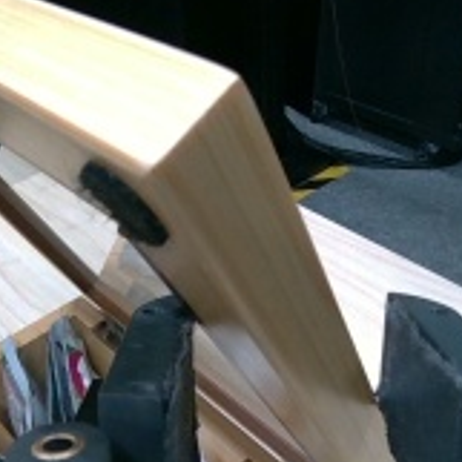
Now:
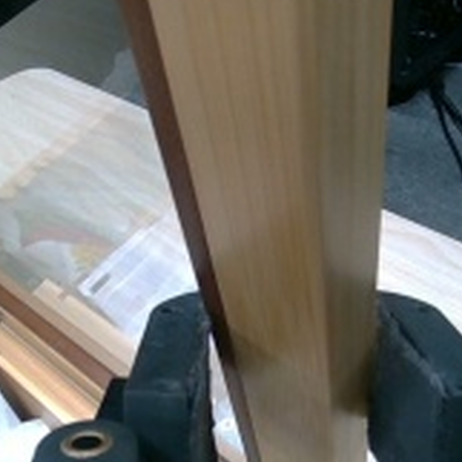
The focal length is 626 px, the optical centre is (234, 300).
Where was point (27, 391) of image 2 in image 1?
hidden
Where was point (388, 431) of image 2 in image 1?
on the gripper
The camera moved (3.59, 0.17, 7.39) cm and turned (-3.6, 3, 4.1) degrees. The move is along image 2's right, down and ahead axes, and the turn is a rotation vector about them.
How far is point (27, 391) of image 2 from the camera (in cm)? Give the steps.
In image 1: hidden, so can't triangulate
Depth by eye ≈ 22.4 cm
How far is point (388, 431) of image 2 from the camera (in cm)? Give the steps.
In image 1: it moves with the camera, so can't triangulate
Depth by eye ≈ 9.1 cm
